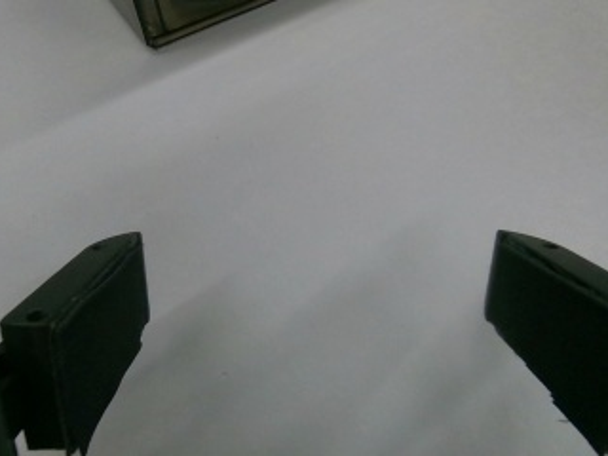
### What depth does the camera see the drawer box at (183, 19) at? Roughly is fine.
roughly 17 cm

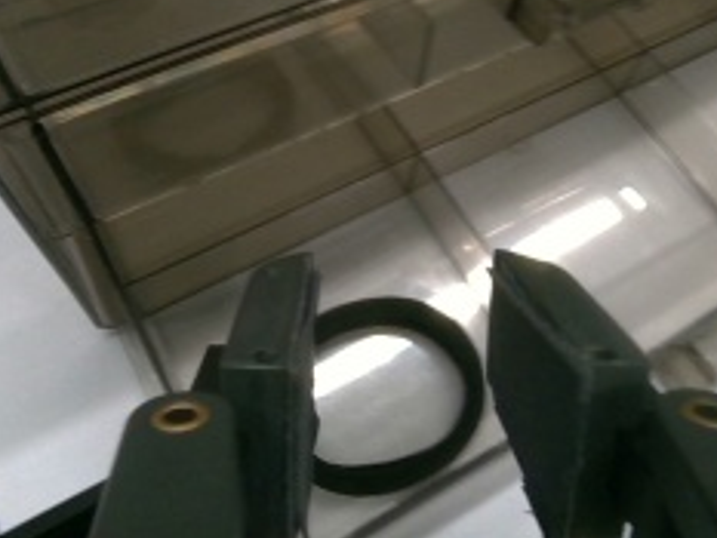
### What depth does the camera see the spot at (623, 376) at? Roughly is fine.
roughly 7 cm

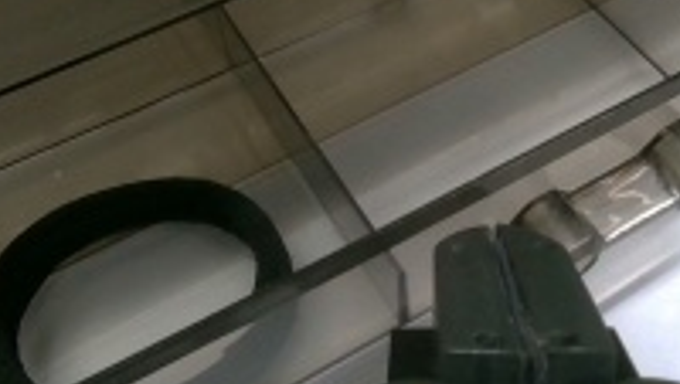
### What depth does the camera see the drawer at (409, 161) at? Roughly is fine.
roughly 14 cm

